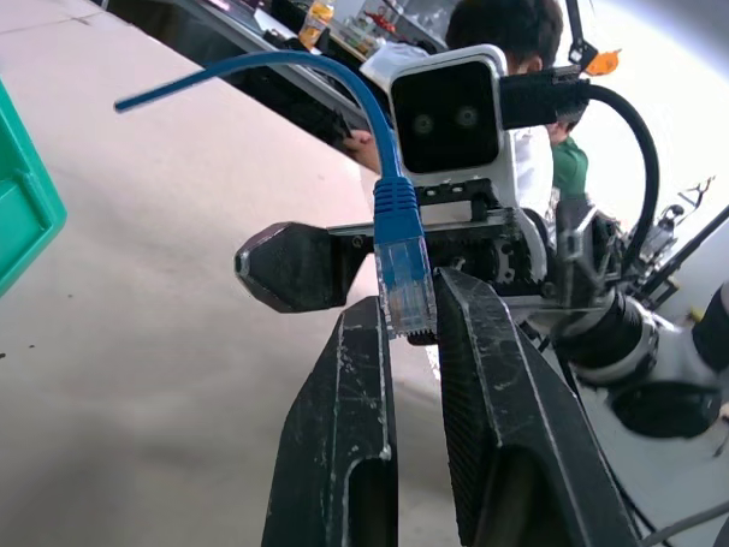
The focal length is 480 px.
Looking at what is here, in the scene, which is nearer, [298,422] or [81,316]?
[298,422]

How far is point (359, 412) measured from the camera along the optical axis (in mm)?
62

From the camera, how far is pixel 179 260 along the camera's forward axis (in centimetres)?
27.1

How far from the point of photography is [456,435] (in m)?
0.070

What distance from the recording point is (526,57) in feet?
2.992

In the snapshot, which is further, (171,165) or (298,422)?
(171,165)

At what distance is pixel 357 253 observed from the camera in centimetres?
19.6

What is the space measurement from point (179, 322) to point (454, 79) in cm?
16.5

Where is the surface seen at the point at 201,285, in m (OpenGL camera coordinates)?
(-0.090, -0.007, -0.263)

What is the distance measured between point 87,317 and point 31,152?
2.73 inches

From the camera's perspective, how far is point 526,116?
178mm

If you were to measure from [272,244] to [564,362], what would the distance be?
0.777ft

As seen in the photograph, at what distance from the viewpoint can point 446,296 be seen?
0.092 meters

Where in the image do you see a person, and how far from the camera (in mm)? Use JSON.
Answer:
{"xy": [510, 24], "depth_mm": 892}

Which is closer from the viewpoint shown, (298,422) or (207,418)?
(298,422)

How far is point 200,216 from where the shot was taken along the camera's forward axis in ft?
1.056

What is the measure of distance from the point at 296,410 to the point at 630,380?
0.305 m

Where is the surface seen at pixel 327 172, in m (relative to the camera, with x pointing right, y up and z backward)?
(-0.043, 0.120, -0.565)
